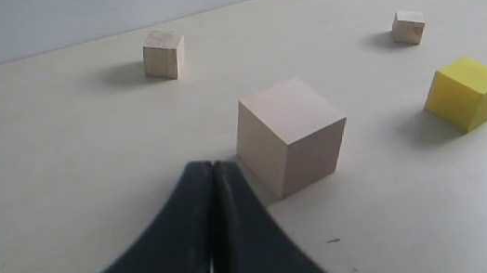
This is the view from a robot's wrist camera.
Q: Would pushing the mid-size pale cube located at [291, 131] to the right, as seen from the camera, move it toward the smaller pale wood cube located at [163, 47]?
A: no
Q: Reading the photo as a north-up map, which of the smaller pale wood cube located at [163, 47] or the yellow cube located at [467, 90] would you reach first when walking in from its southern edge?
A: the yellow cube
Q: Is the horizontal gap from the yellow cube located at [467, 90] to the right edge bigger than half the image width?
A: no
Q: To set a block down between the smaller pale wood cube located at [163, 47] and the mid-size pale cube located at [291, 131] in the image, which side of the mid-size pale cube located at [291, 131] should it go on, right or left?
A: left
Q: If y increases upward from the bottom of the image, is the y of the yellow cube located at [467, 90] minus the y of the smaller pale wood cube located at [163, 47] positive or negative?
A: negative
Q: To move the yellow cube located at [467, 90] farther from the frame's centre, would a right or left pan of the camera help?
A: left
